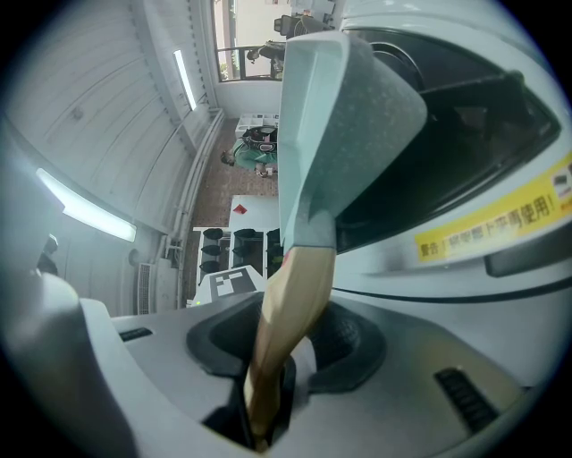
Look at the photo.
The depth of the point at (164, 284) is 60.2 in.
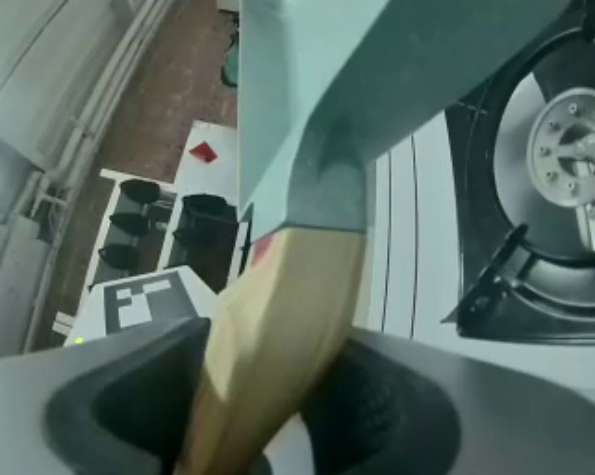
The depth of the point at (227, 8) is 102.9 in.
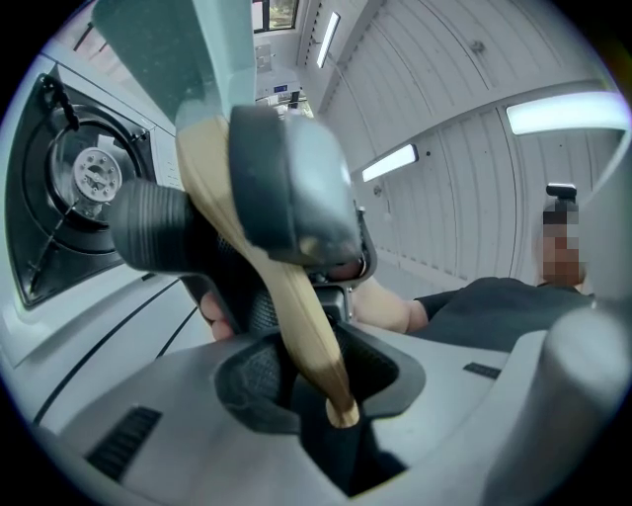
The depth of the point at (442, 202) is 58.7 in.
